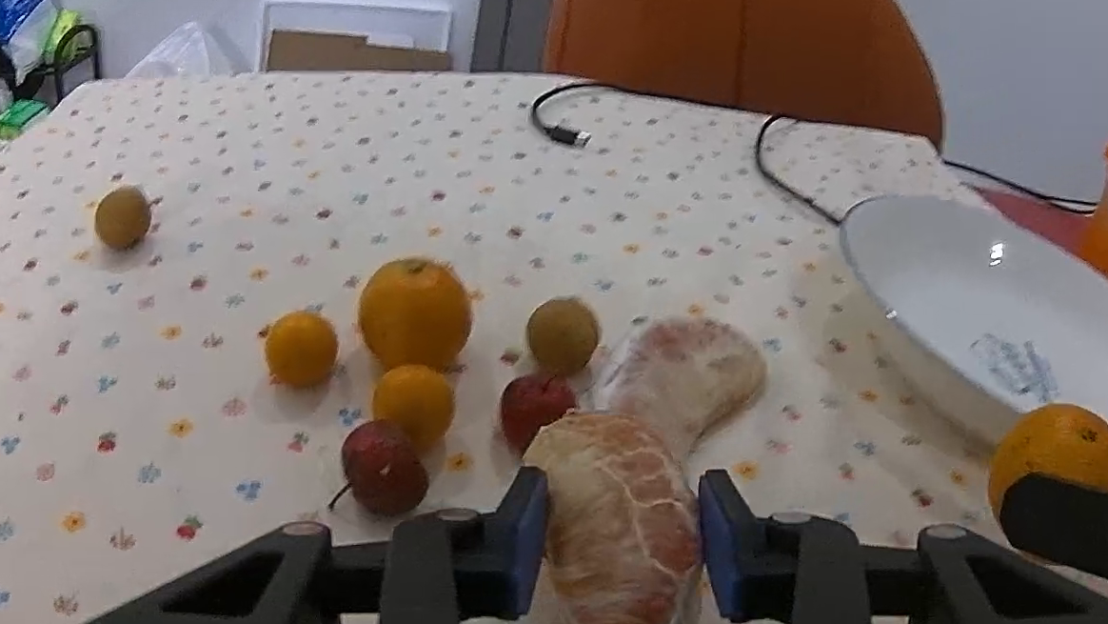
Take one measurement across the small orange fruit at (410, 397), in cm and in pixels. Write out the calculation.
True size ≈ 2.4 cm
Endpoints: (382, 376), (449, 427)
Size in pixels = sqrt((449 - 382)^2 + (427 - 376)^2) = 84 px
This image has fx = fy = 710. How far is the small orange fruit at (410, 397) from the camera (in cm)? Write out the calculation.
Depth = focal length * true size / size in pixels = 710 * 2.4 / 84 = 20.3 cm
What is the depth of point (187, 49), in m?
1.256
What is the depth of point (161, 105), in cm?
37.6
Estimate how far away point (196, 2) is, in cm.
135.1
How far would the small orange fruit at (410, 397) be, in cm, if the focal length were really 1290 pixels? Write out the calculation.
Depth = focal length * true size / size in pixels = 1290 * 2.4 / 84 = 36.9 cm
